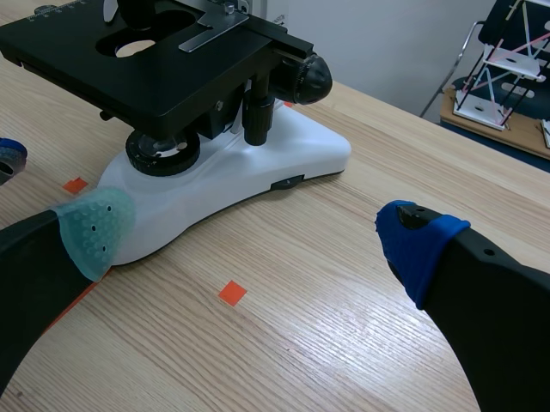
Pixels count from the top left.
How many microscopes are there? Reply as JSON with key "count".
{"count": 1}
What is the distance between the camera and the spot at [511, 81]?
Roughly 1081 mm.
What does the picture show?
A black and white microscope stands on a light wooden table with small orange marks, with two black gripper fingers with coloured tips in front of it.
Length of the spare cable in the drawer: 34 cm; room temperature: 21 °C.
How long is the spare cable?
The spare cable is 34 cm long.
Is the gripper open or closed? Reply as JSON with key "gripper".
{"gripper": "open"}
